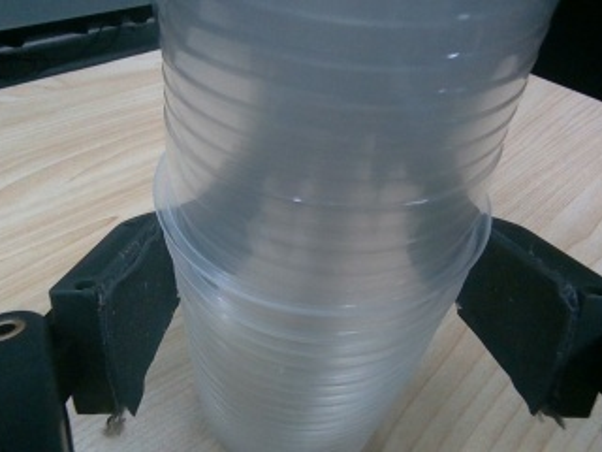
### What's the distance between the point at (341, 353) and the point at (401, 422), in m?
approx 0.091 m

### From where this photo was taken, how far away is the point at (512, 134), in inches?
It's roughly 12.4 in from the lens.

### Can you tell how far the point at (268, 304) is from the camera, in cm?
It's about 7.8 cm away.

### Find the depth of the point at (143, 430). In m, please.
I'd say 0.144 m.

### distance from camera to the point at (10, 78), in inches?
Somewhere near 58.9 in.

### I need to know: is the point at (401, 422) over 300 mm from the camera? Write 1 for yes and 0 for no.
0

